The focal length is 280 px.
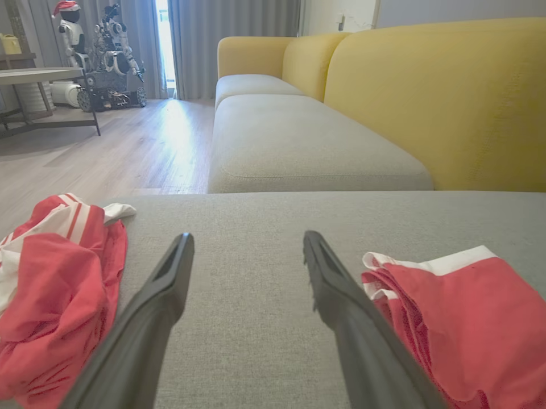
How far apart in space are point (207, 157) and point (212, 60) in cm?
224.8

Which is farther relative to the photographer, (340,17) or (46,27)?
(46,27)

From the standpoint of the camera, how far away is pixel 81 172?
55.54 inches

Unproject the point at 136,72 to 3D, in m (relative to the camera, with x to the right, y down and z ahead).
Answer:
(-1.474, -1.430, 2.903)

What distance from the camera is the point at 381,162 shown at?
0.724 meters

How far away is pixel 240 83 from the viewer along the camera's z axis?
2026 millimetres

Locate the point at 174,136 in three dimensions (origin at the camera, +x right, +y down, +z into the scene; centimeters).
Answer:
(-74.2, -51.7, 206.4)

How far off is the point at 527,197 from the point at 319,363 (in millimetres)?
543

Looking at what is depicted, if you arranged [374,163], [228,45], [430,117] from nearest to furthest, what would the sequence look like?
[374,163]
[430,117]
[228,45]

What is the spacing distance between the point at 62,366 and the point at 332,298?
0.698 feet

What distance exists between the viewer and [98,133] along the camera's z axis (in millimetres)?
1996

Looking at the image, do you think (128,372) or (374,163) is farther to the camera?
(374,163)

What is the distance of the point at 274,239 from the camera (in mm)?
352

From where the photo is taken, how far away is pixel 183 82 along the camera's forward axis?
3431 mm

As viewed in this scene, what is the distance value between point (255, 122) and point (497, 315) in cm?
85.6

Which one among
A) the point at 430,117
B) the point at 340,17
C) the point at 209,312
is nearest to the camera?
the point at 209,312

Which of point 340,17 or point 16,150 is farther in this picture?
point 340,17

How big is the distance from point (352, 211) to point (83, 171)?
1.522 m

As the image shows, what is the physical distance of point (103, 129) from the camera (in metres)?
2.163

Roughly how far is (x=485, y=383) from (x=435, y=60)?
0.846 m

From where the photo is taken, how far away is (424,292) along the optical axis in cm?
21.5

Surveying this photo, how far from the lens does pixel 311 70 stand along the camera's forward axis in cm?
180.9

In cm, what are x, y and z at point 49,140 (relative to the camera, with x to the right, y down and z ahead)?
(-161.4, -47.4, 185.5)
